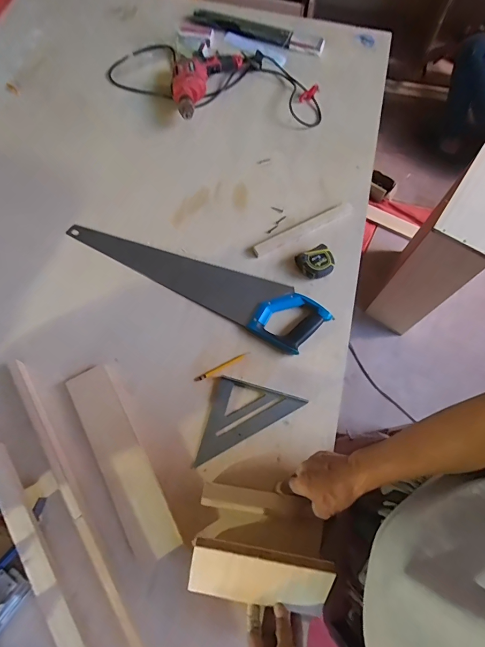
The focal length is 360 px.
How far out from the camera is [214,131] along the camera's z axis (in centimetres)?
89.7

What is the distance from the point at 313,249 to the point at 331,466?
462 mm

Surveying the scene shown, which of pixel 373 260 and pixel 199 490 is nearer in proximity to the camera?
pixel 199 490

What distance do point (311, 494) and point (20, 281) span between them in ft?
2.41

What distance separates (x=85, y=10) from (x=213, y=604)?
62.11 inches

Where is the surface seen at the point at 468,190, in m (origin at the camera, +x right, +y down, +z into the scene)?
(0.820, -0.482, 1.298)

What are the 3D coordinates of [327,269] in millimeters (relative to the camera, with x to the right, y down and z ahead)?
(186, -118, 784)

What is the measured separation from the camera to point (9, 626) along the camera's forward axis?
56.7 centimetres

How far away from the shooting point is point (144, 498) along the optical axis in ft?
2.08

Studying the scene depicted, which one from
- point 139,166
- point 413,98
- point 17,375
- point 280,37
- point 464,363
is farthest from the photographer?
point 413,98

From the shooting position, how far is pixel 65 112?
3.102 ft

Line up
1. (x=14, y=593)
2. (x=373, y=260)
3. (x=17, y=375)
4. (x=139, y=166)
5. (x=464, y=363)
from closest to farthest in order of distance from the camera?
(x=14, y=593) → (x=17, y=375) → (x=139, y=166) → (x=464, y=363) → (x=373, y=260)

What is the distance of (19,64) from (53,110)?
0.20m

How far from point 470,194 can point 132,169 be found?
1191 millimetres

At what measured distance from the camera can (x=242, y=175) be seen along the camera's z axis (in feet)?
2.93

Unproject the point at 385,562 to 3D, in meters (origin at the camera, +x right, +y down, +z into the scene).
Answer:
(0.151, 0.252, 0.378)

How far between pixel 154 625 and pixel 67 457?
0.999 ft

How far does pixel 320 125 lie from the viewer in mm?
964

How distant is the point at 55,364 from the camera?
0.71m

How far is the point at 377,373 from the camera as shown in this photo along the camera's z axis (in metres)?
1.49

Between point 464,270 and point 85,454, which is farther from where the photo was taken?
point 464,270

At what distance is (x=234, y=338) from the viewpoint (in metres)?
0.75
